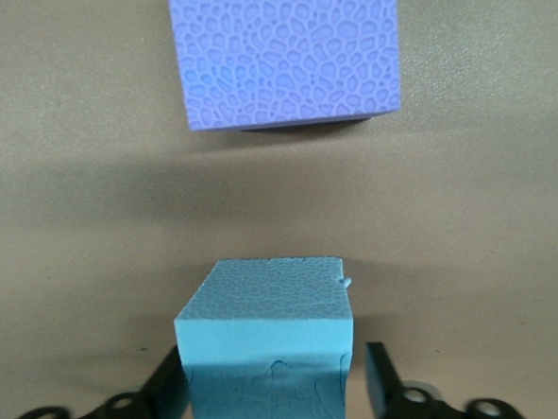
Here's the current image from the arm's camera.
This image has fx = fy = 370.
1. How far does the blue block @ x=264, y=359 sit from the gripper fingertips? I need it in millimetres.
49 mm.
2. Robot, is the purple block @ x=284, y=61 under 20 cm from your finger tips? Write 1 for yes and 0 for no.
1
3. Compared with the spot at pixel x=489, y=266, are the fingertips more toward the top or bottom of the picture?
Bottom.
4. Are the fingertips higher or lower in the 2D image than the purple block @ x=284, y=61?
Lower.
